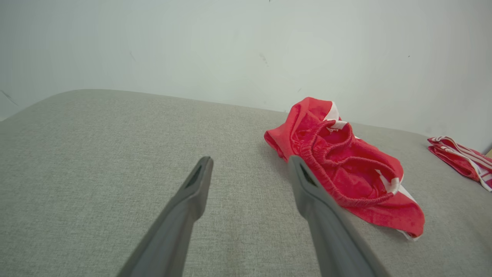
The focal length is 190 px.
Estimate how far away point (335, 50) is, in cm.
65.2
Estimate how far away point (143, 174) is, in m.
0.206
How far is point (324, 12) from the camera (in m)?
0.585
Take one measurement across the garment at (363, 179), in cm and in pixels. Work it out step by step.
Physical span: about 19.4 cm
Edges: (289, 113), (422, 233)
Span in pixels = sqrt((422 - 289)^2 + (233 - 113)^2) = 179 px
